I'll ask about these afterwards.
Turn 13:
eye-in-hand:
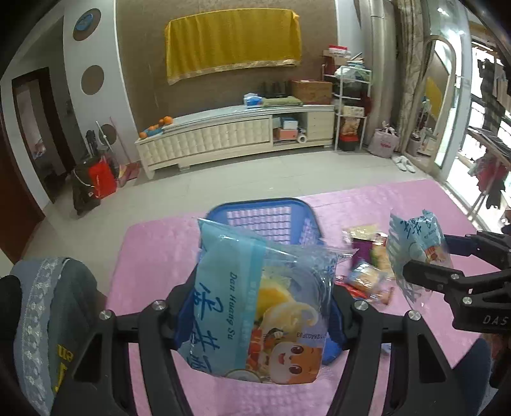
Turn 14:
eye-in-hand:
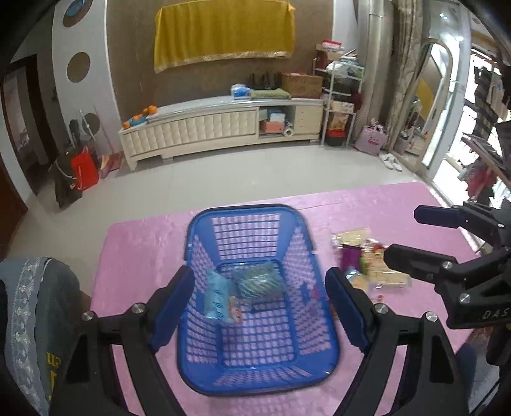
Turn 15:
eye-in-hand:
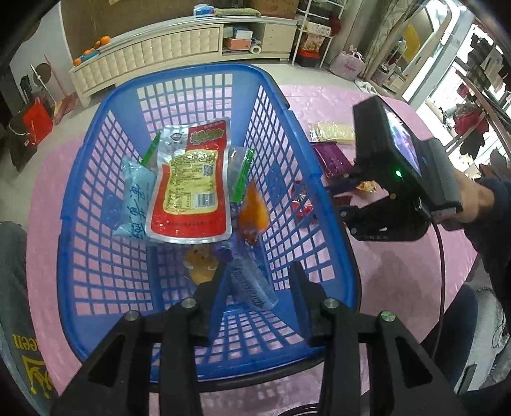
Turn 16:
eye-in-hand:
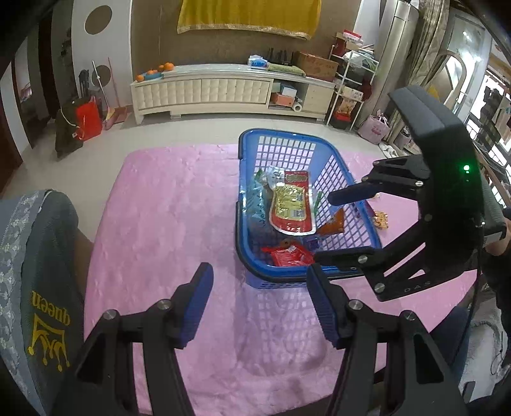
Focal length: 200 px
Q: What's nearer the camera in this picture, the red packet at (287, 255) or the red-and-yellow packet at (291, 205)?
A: the red packet
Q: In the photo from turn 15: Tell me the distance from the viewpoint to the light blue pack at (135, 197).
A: 0.14 m
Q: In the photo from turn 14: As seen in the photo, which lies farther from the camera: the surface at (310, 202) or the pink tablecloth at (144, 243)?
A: the surface at (310, 202)
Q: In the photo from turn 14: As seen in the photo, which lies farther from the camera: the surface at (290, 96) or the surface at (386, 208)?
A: the surface at (290, 96)
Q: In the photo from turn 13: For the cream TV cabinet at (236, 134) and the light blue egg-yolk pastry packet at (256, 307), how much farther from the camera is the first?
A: 1.25 m
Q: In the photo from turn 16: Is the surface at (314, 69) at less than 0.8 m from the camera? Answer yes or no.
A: no
